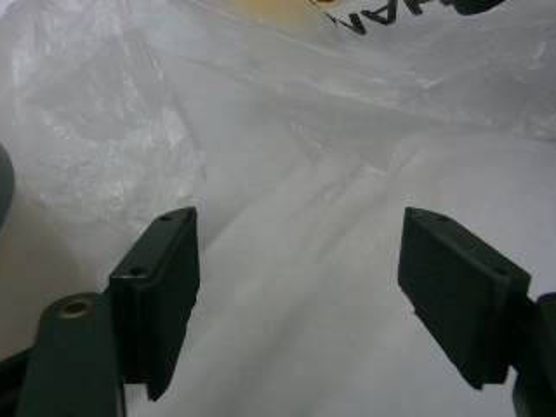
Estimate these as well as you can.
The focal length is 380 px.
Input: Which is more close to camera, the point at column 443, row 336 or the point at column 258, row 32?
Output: point at column 443, row 336
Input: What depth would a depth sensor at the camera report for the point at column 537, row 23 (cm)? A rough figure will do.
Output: 25
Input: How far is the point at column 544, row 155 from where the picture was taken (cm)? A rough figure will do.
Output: 20
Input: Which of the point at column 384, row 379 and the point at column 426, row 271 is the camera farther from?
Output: point at column 384, row 379
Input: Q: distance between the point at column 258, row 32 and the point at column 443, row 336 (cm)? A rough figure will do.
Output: 23
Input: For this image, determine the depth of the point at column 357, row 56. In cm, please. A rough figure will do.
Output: 24
